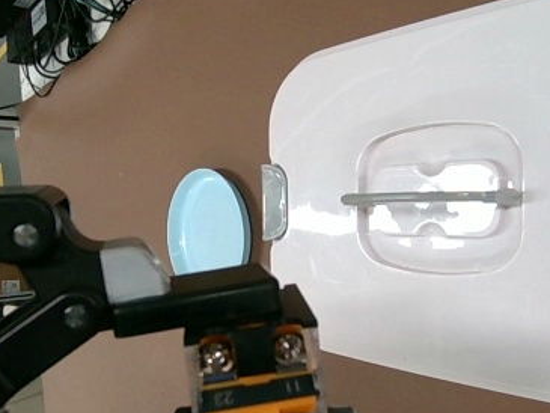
Q: Work out which of the spot at [491, 269] and the spot at [80, 33] is closer to the camera.
A: spot at [491, 269]
Q: Work out which of the spot at [309, 364] and the spot at [419, 32] is closer to the camera.
A: spot at [309, 364]
Q: Work out which of the spot at [86, 64] and the spot at [174, 306] is closer to the camera.
A: spot at [174, 306]
Q: depth from camera for the spot at [217, 169]
I need it in m.
A: 0.784
Q: Please give distance of the spot at [174, 306] from the spot at [217, 169]. I need it in m.
A: 0.653
Q: Measure the spot at [491, 269] to the spot at [80, 33], straight line. I need it in m.
A: 0.963
Q: How far off is the spot at [309, 364] from the spot at [86, 64]? I need it in m.
A: 1.071
